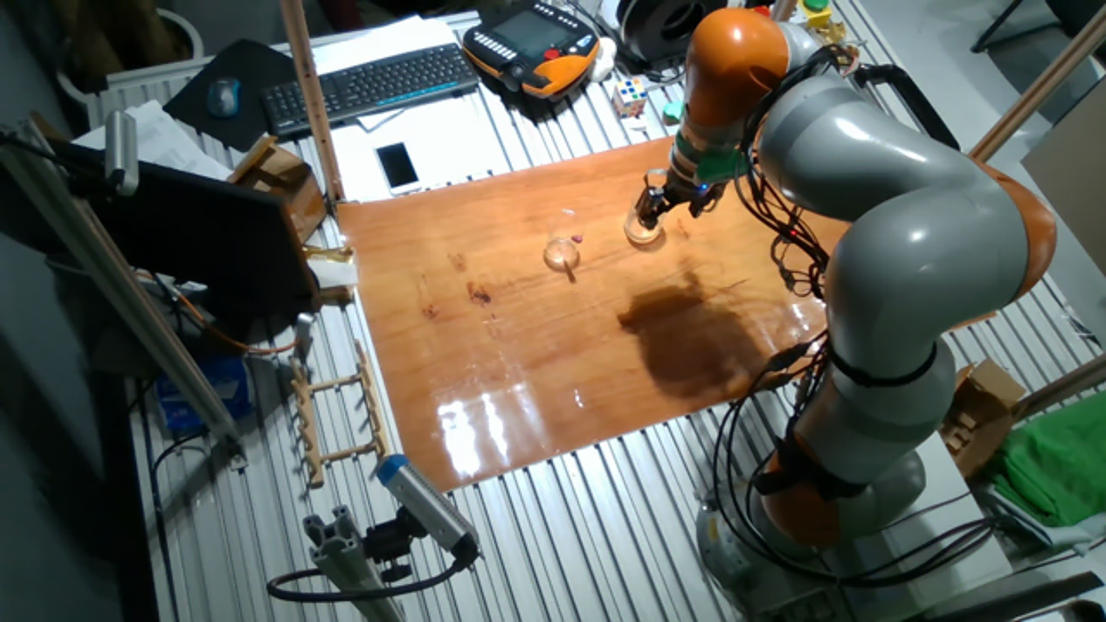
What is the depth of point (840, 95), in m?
0.85
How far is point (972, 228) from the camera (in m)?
0.70
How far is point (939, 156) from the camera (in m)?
0.79
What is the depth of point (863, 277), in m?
0.71
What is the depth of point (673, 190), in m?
1.24
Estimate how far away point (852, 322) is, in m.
0.74
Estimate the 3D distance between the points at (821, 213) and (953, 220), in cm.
17.6
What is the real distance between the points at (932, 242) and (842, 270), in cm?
7.9
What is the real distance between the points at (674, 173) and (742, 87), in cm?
24.8
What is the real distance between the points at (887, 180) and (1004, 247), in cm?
14.6
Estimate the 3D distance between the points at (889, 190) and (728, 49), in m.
0.27
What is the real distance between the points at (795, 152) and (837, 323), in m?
0.20
